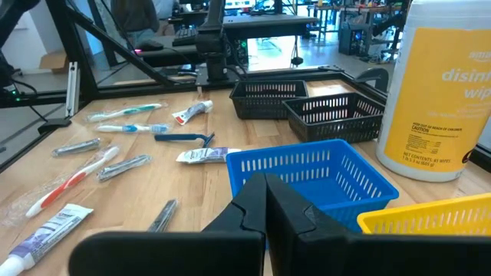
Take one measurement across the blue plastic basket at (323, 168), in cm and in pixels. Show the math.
Actual size ~ 17.2 cm
Edge pixels: (234, 152), (394, 198)
Size in pixels = sqrt((394 - 234)**2 + (198 - 152)**2) = 166 px
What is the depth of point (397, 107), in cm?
31.6
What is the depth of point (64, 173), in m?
0.39
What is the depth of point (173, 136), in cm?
45.5
